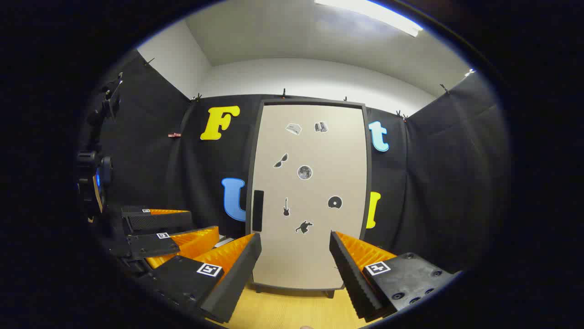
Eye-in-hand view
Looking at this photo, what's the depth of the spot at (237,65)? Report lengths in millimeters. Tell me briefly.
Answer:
1339 mm.
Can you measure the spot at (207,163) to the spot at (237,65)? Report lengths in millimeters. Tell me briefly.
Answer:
Somewhere around 1507 mm.
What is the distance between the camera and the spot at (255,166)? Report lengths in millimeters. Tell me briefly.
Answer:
456 mm.
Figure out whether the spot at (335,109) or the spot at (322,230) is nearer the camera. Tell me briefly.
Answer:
I'd say the spot at (322,230).
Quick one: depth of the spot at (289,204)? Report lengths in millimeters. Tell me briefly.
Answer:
It's roughly 418 mm from the lens.
